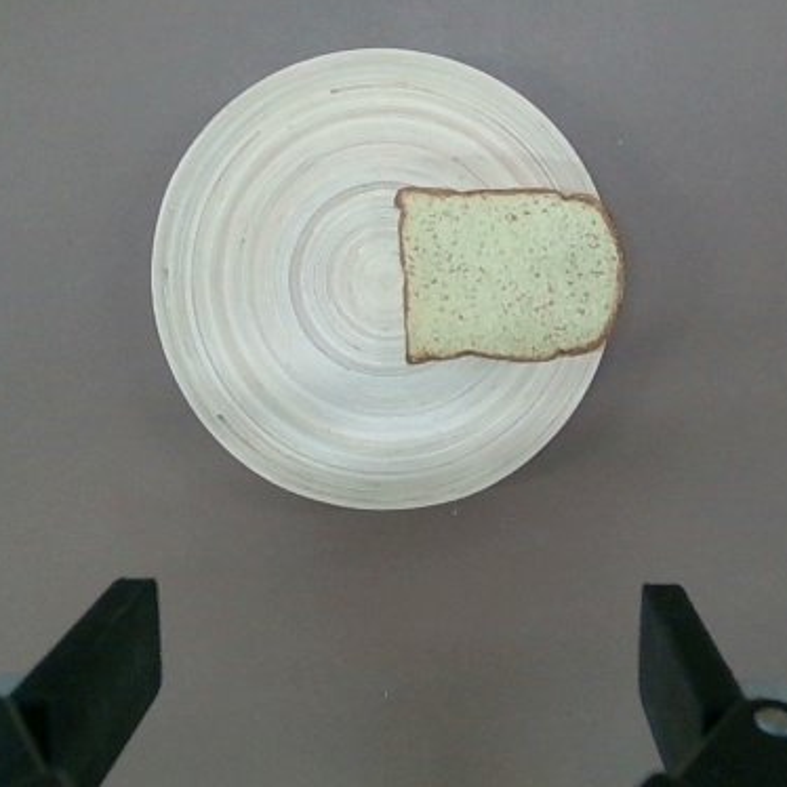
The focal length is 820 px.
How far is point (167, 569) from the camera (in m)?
0.582
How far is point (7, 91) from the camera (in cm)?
53.9
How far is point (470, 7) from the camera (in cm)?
53.5
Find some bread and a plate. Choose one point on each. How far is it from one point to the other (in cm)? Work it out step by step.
Bread: pixel (516, 272), depth ≈ 51.4 cm
Plate: pixel (276, 266), depth ≈ 54.5 cm
Gap in the image plane ≈ 15.8 cm
Depth gap = 54.5 - 51.4 = 3.1 cm
Distance = √(gap in the image plane² + depth gap²) = √(15.8² + 3.1²) = 16.1 cm
